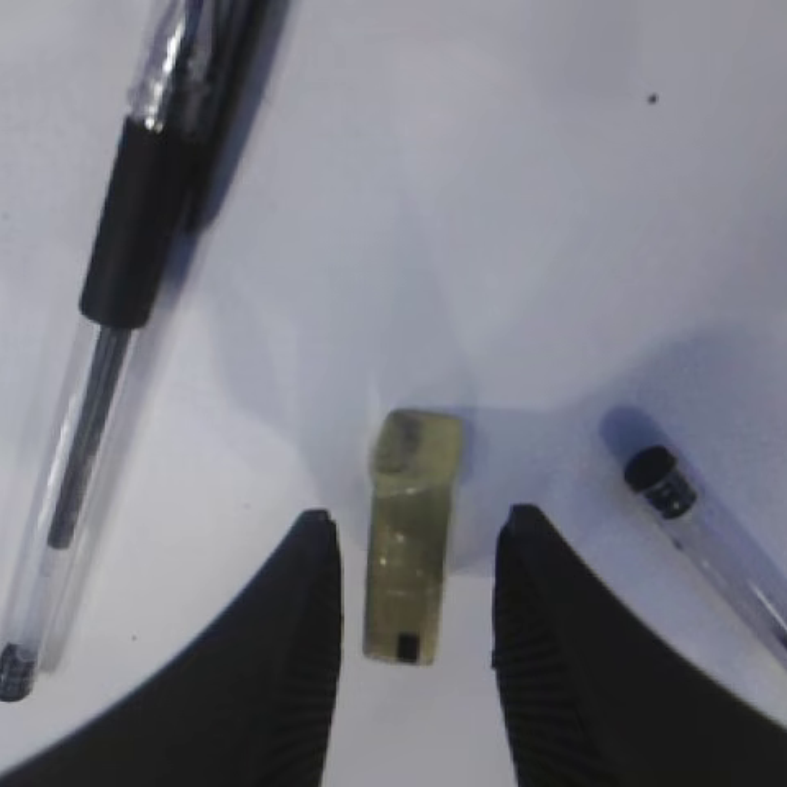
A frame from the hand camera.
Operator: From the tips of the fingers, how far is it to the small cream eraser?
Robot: 0.7 centimeters
